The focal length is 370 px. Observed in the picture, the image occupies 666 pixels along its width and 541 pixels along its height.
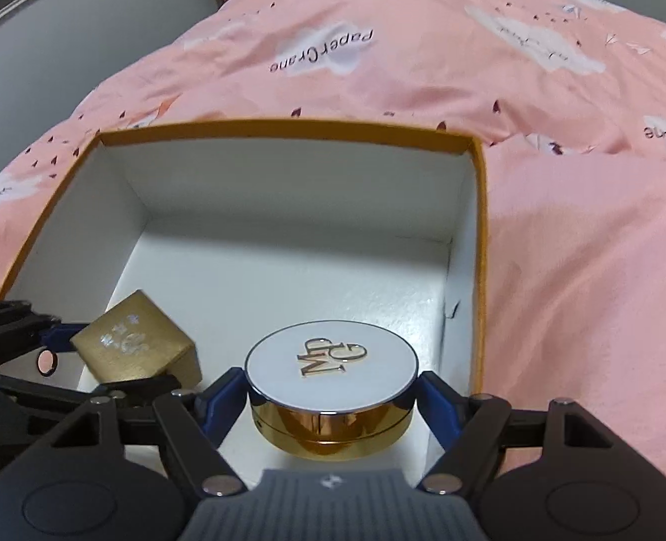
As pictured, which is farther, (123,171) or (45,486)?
(123,171)

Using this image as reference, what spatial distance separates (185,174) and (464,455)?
0.950ft

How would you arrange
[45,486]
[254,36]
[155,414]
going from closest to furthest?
[45,486], [155,414], [254,36]

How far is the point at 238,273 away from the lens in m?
0.309

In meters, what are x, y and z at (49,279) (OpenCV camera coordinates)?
(-0.223, 0.004, 0.232)

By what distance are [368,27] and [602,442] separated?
21.23 inches

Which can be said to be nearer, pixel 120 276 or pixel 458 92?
pixel 120 276

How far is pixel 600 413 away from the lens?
0.422 feet

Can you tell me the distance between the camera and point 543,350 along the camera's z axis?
182 millimetres

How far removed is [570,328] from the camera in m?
0.173

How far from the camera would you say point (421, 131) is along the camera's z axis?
0.204m

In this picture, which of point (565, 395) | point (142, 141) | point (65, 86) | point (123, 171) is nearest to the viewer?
point (565, 395)

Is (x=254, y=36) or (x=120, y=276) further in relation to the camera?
(x=254, y=36)

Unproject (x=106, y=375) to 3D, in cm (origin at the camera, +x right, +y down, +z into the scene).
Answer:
(-12.3, 5.5, 17.0)

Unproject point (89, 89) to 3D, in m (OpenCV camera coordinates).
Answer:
(-1.007, -0.765, 1.181)

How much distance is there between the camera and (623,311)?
15.1cm

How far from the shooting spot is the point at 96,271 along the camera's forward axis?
288mm

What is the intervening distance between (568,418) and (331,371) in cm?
8.0

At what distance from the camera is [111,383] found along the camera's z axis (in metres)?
0.156

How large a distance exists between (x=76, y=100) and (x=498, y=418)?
5.519 ft

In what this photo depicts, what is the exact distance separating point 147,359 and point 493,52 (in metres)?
0.506

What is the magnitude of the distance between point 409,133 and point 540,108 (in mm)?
246

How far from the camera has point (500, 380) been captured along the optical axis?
19.3 cm
